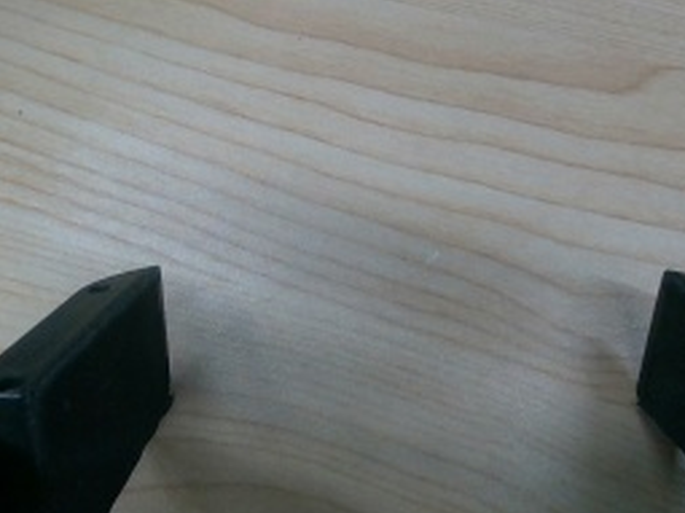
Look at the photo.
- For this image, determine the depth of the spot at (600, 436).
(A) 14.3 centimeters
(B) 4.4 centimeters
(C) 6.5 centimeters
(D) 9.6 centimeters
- D
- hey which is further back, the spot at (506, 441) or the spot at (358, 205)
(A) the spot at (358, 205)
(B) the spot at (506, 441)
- A
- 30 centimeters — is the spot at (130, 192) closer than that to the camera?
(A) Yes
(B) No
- A
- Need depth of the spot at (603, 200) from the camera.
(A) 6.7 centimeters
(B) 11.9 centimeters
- B
